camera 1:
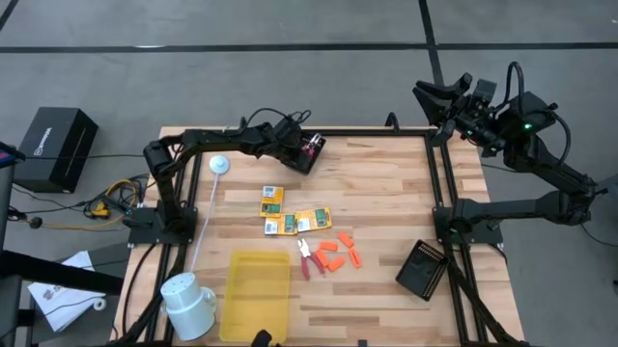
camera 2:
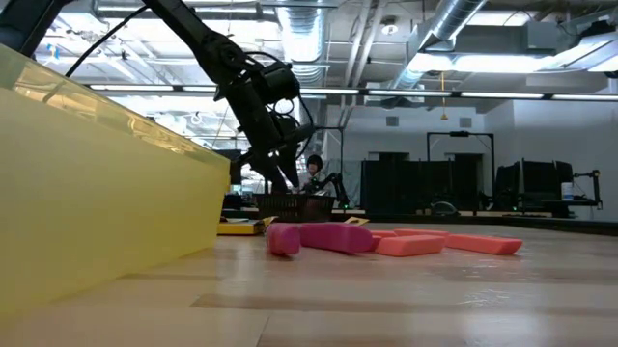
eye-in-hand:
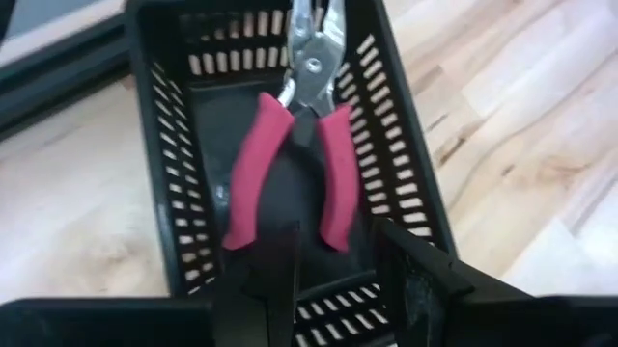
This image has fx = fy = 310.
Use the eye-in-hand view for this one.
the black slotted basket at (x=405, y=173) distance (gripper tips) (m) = 0.060
